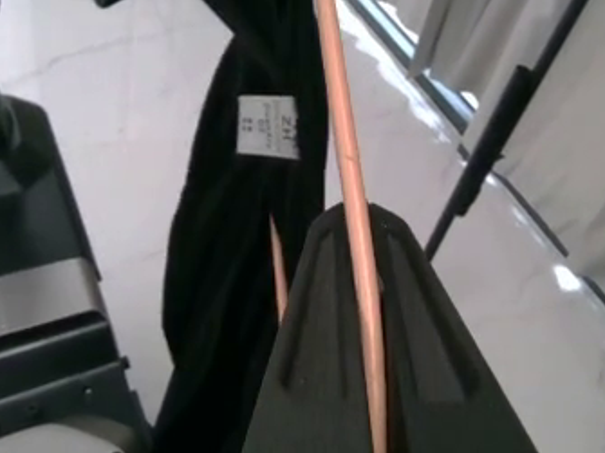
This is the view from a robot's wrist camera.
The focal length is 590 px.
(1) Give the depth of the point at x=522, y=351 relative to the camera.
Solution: About 1469 mm.
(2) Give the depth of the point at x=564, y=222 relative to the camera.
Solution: About 1747 mm.
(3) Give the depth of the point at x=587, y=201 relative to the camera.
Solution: About 1669 mm.
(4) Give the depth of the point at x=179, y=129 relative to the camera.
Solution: About 1762 mm.
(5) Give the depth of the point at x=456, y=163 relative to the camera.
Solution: About 1963 mm.
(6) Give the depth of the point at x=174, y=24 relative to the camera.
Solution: About 2185 mm.
